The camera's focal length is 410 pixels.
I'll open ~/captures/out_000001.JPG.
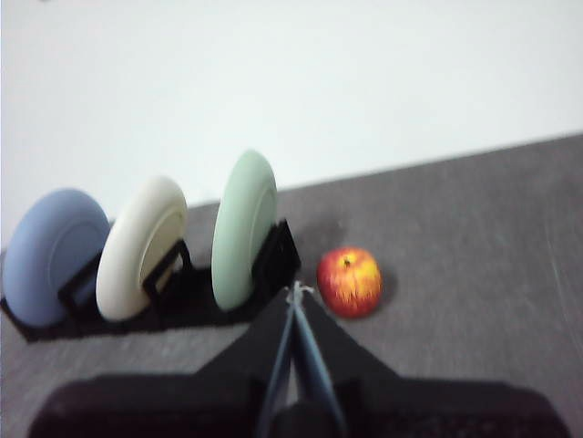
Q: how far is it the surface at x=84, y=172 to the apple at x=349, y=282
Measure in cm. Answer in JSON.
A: {"answer_cm": 73}
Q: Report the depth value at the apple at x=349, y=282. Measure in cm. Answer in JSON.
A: {"answer_cm": 43}
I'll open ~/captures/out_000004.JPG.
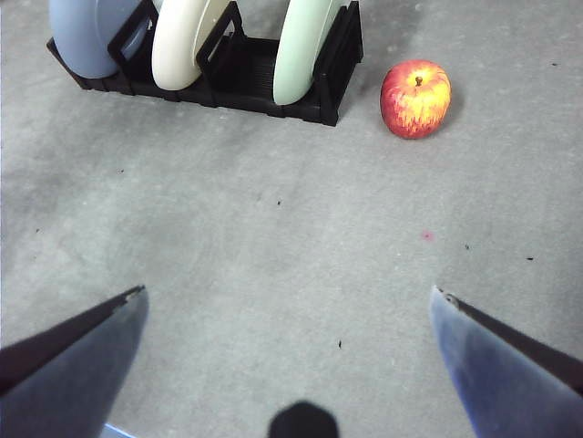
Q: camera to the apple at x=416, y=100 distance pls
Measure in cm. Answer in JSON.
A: {"answer_cm": 40}
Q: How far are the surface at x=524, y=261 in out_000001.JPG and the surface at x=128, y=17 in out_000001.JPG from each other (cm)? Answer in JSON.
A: {"answer_cm": 73}
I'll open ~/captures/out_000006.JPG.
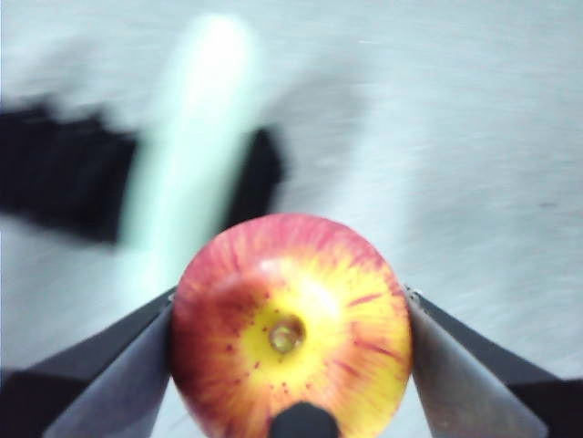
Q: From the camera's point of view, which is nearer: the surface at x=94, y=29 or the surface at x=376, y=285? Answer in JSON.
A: {"answer": "surface at x=376, y=285"}
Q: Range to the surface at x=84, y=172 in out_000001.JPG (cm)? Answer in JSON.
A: {"answer_cm": 91}
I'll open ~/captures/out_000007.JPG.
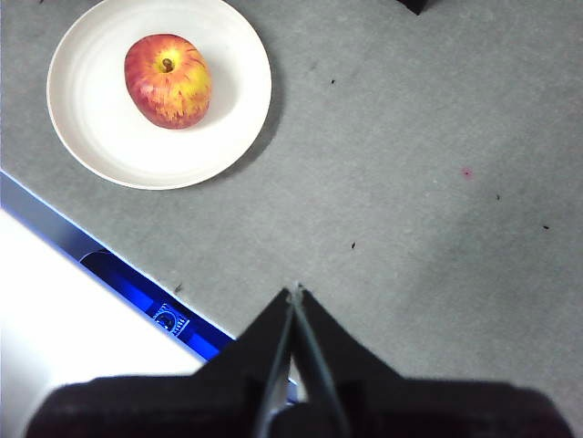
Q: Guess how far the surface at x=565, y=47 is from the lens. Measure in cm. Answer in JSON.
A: {"answer_cm": 43}
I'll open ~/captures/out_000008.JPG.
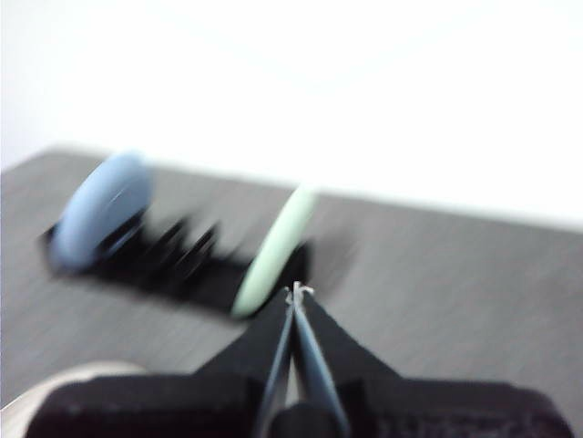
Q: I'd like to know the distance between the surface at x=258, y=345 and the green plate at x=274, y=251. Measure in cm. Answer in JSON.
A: {"answer_cm": 38}
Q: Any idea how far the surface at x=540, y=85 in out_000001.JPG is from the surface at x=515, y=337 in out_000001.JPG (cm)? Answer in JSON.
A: {"answer_cm": 47}
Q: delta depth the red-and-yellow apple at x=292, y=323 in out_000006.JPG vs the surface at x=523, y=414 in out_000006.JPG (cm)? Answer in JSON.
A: {"answer_cm": 3}
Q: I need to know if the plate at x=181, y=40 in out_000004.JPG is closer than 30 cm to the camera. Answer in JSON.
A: {"answer": false}
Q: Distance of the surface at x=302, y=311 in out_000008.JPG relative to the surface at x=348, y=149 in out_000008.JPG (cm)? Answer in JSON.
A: {"answer_cm": 74}
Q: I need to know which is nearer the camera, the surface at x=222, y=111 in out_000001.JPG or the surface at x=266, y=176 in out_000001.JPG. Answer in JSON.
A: {"answer": "surface at x=266, y=176 in out_000001.JPG"}
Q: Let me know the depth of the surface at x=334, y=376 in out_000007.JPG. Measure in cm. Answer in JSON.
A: {"answer_cm": 8}
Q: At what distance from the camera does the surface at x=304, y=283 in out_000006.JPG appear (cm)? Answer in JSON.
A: {"answer_cm": 10}
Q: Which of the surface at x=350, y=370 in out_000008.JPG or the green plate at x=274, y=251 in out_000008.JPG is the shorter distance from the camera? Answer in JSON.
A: {"answer": "surface at x=350, y=370 in out_000008.JPG"}
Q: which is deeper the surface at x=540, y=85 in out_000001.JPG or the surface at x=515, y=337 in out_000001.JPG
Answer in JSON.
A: {"answer": "surface at x=540, y=85 in out_000001.JPG"}
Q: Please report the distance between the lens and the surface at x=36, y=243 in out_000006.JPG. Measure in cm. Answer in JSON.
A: {"answer_cm": 40}
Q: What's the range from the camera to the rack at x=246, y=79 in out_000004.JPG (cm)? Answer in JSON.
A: {"answer_cm": 54}
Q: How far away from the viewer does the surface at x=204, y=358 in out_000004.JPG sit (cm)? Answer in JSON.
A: {"answer_cm": 38}
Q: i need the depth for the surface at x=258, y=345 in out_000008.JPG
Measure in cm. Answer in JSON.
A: {"answer_cm": 9}
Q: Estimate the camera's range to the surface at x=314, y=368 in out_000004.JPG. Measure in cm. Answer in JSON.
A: {"answer_cm": 36}
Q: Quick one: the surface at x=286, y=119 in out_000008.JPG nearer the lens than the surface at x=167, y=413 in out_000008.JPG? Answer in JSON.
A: {"answer": false}
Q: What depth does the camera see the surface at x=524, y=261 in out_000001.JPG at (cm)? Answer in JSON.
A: {"answer_cm": 46}
